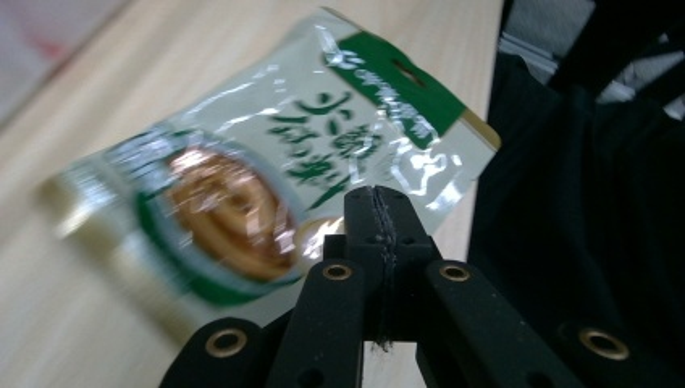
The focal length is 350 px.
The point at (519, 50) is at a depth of 128 cm.
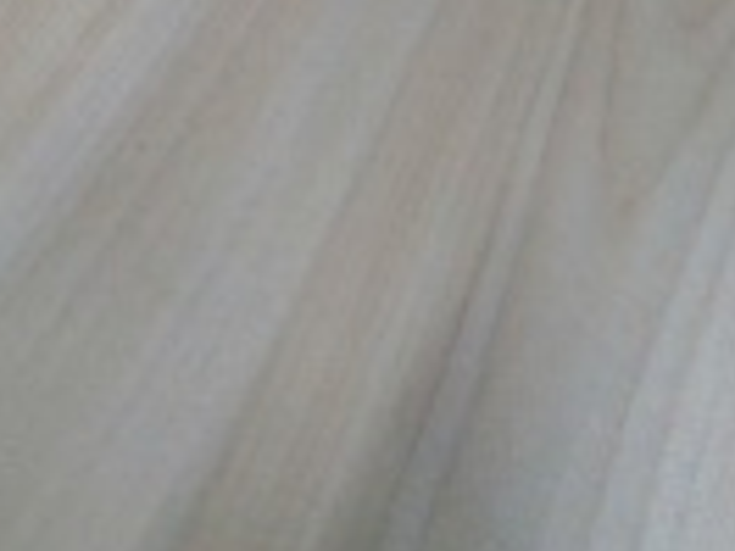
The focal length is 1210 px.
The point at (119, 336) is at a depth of 15 cm.
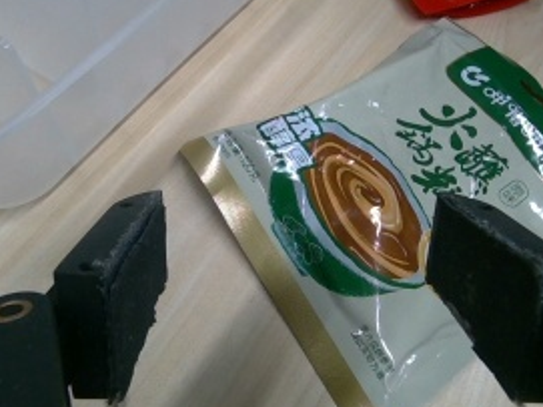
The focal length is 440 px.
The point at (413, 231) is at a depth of 16 cm.
